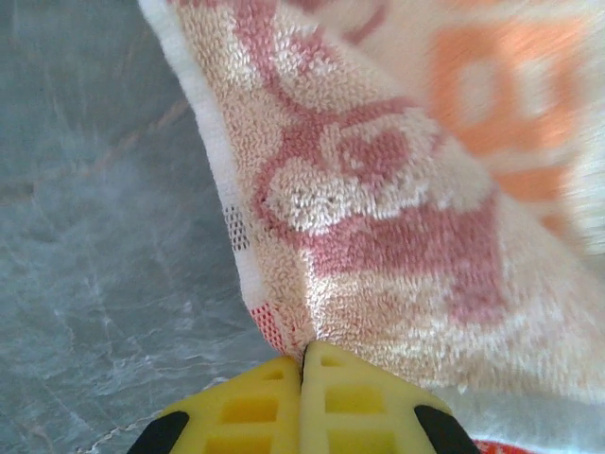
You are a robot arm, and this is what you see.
Measured from the camera, the surface at (275,235) is 90 mm away.
In this image, the depth of the surface at (147,142) is roughly 101 mm.
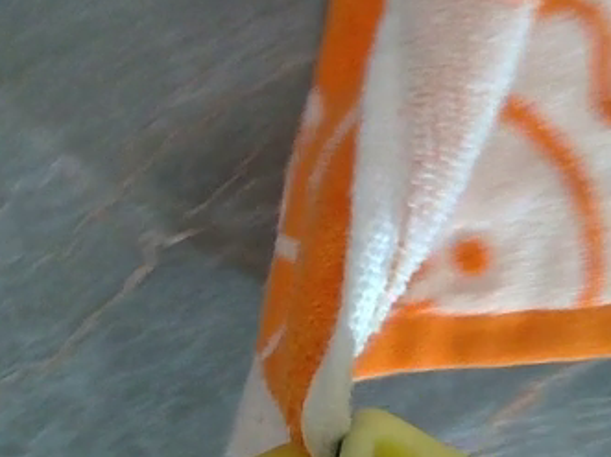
Measured from the camera, the surface at (545,183) is 190 mm away.
In this image, the depth of the surface at (488,330) is roughly 192 mm.
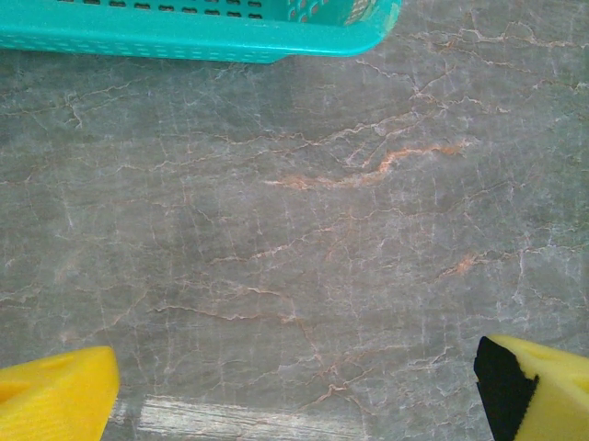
Measured from the camera, the surface at (345,265) is 282 mm away.
In this image, the depth of the surface at (467,411) is roughly 313 mm.
